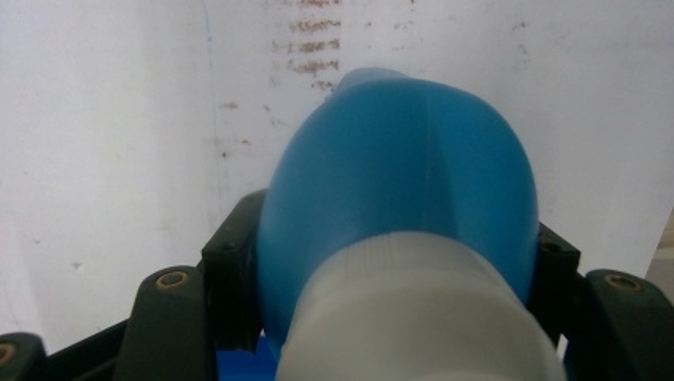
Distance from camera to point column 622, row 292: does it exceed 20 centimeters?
Nope.

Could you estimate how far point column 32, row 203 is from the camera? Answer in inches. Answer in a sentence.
Seen from the camera, point column 32, row 203 lies at a depth of 9.3 inches.

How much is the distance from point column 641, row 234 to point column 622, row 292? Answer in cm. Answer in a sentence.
The direct distance between point column 641, row 234 and point column 622, row 292 works out to 22.6 centimeters.

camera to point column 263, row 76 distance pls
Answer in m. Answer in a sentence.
The camera sees point column 263, row 76 at a depth of 0.207 meters.

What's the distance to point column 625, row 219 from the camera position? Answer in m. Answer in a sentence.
The camera is separated from point column 625, row 219 by 0.230 meters.

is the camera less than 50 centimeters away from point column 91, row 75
Yep.

